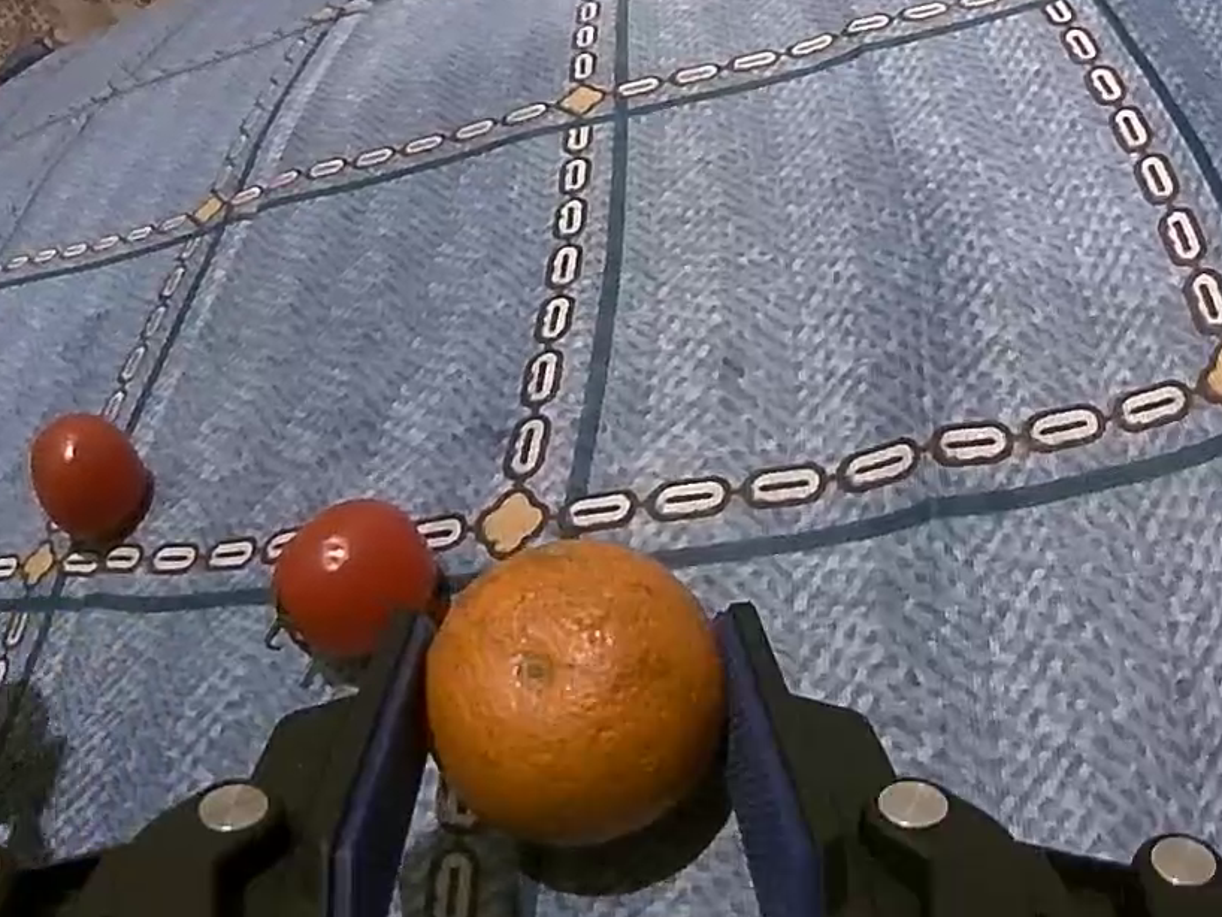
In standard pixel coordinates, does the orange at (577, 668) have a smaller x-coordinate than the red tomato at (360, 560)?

no

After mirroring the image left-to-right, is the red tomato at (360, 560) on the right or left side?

right

